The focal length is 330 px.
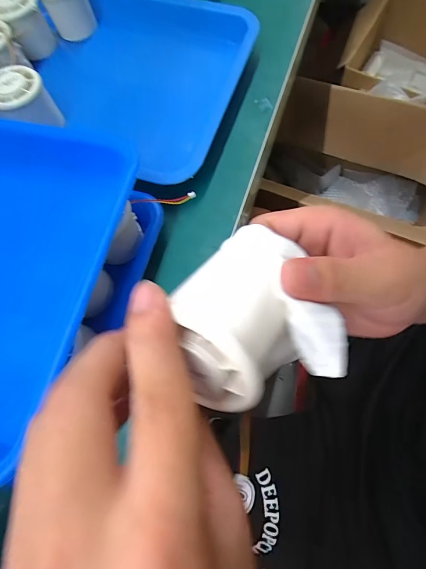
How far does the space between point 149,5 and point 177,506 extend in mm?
512

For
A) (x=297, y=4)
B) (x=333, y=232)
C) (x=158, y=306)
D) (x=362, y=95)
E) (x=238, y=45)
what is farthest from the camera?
(x=297, y=4)

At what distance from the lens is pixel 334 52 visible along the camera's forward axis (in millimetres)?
1141

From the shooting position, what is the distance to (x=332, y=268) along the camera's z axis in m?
0.145

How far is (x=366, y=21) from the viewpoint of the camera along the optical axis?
1.011m

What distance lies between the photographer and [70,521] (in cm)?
9.3

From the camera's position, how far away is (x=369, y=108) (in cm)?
71.6

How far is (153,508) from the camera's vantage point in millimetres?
92

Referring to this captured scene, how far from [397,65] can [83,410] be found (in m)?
1.263

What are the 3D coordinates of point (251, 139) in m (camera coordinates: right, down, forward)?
(0.043, -0.165, 0.356)

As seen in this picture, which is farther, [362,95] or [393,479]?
[362,95]

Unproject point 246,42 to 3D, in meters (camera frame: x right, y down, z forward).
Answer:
(0.042, -0.306, 0.390)

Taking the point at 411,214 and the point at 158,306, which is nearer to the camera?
the point at 158,306

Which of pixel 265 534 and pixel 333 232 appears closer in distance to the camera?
pixel 333 232

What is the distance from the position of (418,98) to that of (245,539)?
3.020ft

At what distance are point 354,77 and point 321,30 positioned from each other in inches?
18.11

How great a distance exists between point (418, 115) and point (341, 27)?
1.954ft

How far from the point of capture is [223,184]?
34.0 centimetres

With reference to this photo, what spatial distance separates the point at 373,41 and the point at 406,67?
135mm

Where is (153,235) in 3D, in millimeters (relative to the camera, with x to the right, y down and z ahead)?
(-57, -48, 317)

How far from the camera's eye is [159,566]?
85 millimetres

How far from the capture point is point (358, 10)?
97.7 centimetres

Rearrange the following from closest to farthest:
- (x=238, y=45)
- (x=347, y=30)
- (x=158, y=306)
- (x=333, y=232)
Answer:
(x=158, y=306) → (x=333, y=232) → (x=238, y=45) → (x=347, y=30)
